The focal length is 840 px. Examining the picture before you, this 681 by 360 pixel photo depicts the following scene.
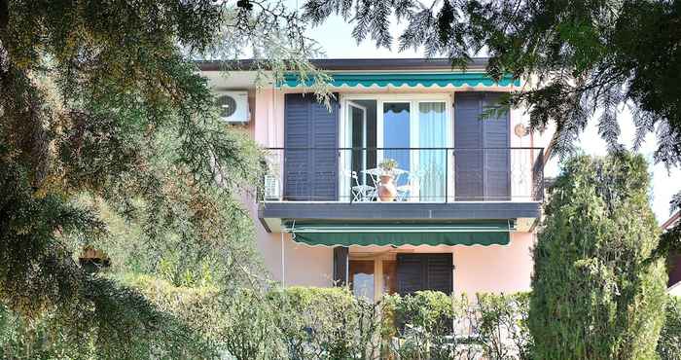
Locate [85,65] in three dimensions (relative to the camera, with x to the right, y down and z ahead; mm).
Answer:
(-1675, -750, 5500)

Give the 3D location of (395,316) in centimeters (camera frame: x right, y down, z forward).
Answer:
(87, 217, 1334)

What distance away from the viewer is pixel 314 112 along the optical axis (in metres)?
20.0

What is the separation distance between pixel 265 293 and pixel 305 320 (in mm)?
3698

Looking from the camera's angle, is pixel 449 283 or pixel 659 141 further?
pixel 449 283

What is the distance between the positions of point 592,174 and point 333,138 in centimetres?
870

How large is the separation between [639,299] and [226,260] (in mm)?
5776

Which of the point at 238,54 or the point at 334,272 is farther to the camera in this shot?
the point at 334,272

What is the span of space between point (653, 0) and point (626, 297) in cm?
832

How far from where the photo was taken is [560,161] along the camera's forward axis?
525cm

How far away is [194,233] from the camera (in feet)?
27.7

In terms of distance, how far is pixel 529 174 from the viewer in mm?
19109

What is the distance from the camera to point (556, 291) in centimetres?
1141

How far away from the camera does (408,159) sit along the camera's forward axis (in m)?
19.7

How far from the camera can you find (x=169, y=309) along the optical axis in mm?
12656

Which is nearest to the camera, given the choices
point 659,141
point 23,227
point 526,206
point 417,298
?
point 659,141

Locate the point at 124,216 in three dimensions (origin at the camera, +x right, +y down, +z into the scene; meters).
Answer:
(-2.11, 0.36, 8.18)

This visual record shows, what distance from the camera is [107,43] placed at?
14.0ft

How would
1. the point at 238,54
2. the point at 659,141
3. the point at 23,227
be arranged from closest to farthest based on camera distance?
the point at 659,141
the point at 23,227
the point at 238,54

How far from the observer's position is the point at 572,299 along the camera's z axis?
11305mm

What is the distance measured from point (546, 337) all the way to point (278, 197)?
8.78 metres

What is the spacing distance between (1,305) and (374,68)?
41.3 ft

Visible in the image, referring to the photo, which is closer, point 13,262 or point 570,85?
point 570,85
